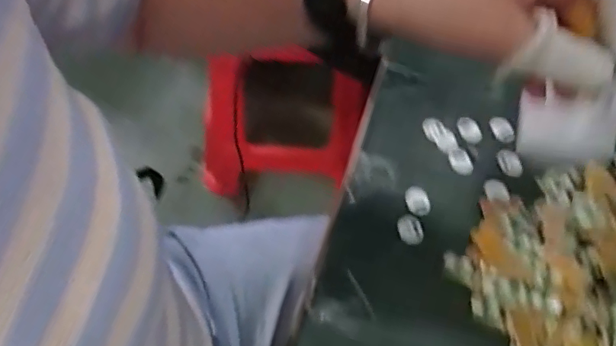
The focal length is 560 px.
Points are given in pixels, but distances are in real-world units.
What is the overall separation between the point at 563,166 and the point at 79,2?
0.352 metres

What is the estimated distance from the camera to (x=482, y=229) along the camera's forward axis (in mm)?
386

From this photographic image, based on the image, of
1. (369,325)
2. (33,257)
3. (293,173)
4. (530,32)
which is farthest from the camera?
(293,173)

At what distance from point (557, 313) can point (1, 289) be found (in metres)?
0.312

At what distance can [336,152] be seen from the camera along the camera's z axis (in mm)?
1118

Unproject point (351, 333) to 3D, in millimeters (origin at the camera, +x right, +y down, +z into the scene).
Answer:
(27, 100, 347)

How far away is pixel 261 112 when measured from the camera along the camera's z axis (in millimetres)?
1446

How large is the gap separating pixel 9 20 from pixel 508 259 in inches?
12.67

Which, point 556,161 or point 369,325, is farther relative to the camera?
point 556,161

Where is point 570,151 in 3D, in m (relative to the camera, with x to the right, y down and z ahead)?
(0.181, -0.015, 0.384)

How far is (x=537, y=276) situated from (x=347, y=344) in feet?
0.444

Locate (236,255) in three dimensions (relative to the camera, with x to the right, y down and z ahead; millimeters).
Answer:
(-72, 83, 561)

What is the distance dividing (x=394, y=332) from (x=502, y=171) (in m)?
0.159

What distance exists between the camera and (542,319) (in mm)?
352

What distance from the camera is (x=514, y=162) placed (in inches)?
16.85

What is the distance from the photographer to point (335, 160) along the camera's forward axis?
1.131m

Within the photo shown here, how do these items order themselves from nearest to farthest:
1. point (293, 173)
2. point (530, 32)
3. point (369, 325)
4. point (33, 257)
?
point (33, 257) < point (530, 32) < point (369, 325) < point (293, 173)

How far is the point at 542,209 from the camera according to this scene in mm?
405

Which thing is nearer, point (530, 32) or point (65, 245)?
point (65, 245)

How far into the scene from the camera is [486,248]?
38.1 centimetres

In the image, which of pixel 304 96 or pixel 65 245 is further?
pixel 304 96

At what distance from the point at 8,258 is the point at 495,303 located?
0.283 meters

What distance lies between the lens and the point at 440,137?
1.450ft
